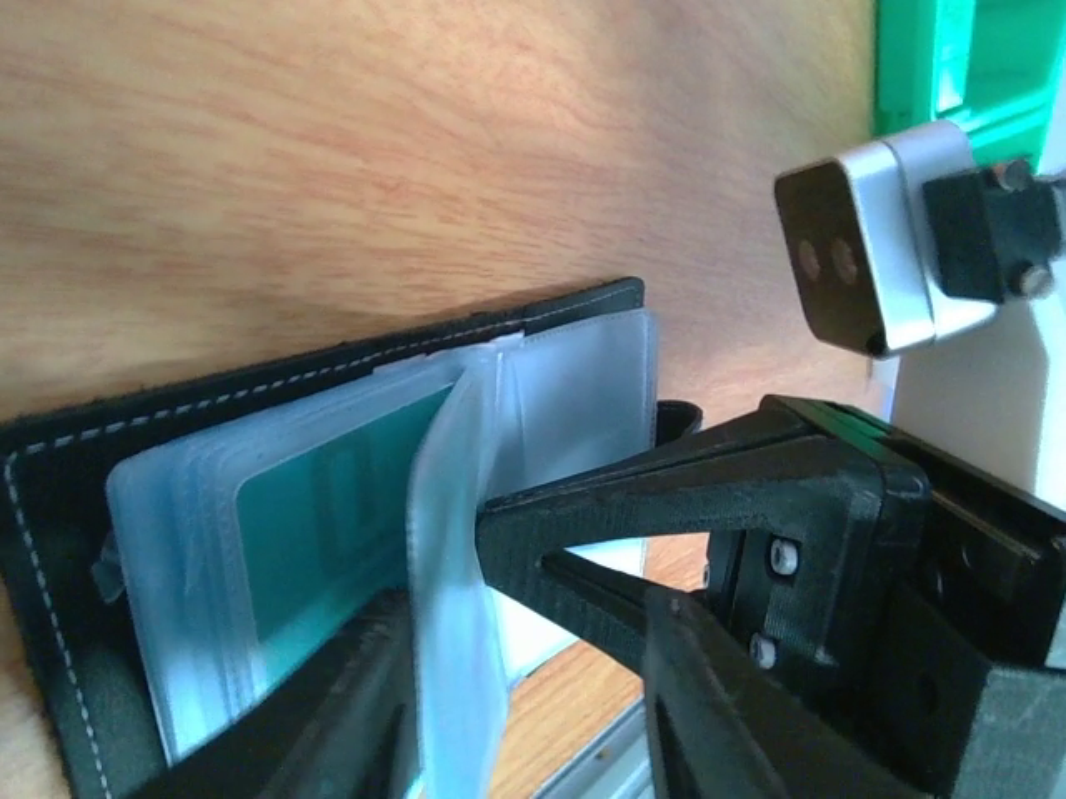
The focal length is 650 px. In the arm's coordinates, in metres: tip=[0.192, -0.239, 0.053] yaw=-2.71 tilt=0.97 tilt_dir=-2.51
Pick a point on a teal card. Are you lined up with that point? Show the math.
Teal card: at (323, 516)
Going straight down, the gripper lands at: (377, 554)
Error right in the image ~ -0.010 m
Error up in the image ~ 0.011 m
Image right, in the arm's axes = (cos(yaw), sin(yaw)) = (cos(-2.71), sin(-2.71)) = (-0.908, -0.418)
Image up, in the arm's axes = (-sin(yaw), cos(yaw)) = (0.418, -0.908)
Move = error right * image right + error up * image up = -0.010 * (-0.908, -0.418) + 0.011 * (0.418, -0.908) = (0.014, -0.006) m
Goal = tip + move = (0.192, -0.239) + (0.014, -0.006) = (0.206, -0.245) m
Length of the move = sqrt(0.014**2 + (-0.006)**2) = 0.015 m
Lined up (within 0.02 m)? 0.015 < 0.02, so yes
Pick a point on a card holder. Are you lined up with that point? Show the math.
Card holder: at (60, 456)
Going straight down, the gripper lands at: (377, 554)
Error right in the image ~ -0.041 m
Error up in the image ~ 0.029 m
Image right, in the arm's axes = (cos(yaw), sin(yaw)) = (cos(-2.71), sin(-2.71)) = (-0.908, -0.418)
Image up, in the arm's axes = (-sin(yaw), cos(yaw)) = (0.418, -0.908)
Move = error right * image right + error up * image up = -0.041 * (-0.908, -0.418) + 0.029 * (0.418, -0.908) = (0.049, -0.009) m
Goal = tip + move = (0.192, -0.239) + (0.049, -0.009) = (0.241, -0.248) m
Length of the move = sqrt(0.049**2 + (-0.009)**2) = 0.050 m
Lined up (within 0.02 m)? 0.050 >= 0.02, so no
